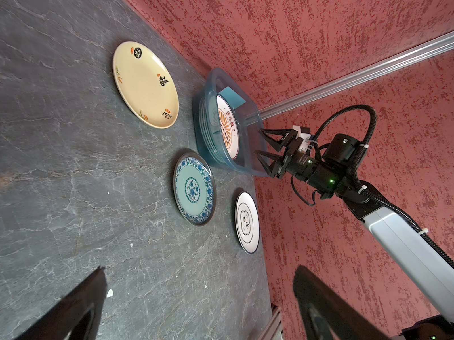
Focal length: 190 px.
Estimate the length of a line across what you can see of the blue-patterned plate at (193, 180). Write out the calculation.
Actual size ≈ 14.9 cm
Edges: (192, 152), (196, 224)
Size in the image = √((196 - 192)² + (224 - 152)²) = 72 px
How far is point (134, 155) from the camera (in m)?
0.322
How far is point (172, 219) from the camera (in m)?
0.367
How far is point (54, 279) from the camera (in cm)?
20.5
